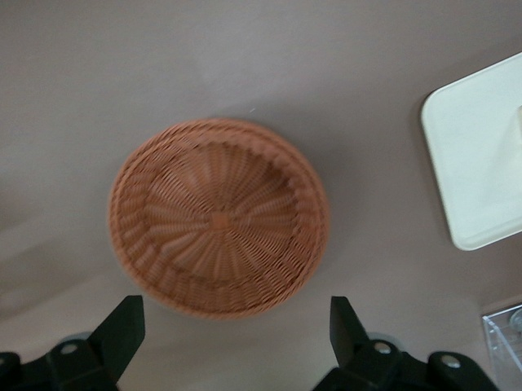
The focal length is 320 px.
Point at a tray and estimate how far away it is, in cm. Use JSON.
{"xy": [478, 163], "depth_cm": 46.4}
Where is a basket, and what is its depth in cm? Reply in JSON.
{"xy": [218, 219], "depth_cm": 46.3}
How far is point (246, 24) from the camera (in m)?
0.390
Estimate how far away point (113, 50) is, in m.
0.393
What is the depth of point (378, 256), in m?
0.510
